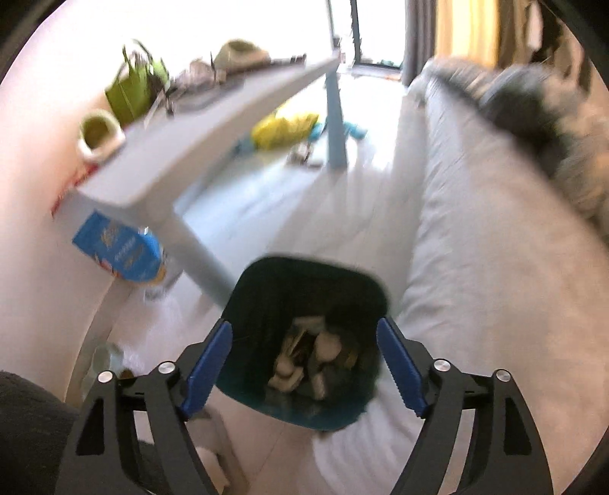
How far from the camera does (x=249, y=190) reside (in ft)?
2.865

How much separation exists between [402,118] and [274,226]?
3.245 ft

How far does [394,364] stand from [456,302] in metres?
0.123

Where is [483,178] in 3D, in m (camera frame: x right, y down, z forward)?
(0.204, -0.090, 0.196)

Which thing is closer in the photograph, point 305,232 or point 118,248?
point 118,248

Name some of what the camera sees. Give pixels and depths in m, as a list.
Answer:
- blue packet (118, 255): 0.513 m
- bin (263, 301): 0.411 m
- yellow bag (282, 128): 0.929 m
- trash (312, 358): 0.501 m

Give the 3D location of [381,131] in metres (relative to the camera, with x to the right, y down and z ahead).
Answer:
(0.387, -0.622, 0.996)

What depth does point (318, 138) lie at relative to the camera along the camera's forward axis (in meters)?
0.997

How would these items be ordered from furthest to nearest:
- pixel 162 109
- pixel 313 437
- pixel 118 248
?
pixel 118 248 > pixel 162 109 > pixel 313 437

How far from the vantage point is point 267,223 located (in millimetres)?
770

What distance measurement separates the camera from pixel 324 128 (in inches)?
39.86

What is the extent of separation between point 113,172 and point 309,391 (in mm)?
586

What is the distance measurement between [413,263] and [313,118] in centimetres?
93.2

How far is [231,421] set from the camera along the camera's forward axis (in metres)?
0.457

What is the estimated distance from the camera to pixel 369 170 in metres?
0.847

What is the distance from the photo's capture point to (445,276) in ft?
0.668

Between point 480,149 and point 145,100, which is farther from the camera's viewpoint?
point 145,100

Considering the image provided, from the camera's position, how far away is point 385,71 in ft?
4.940
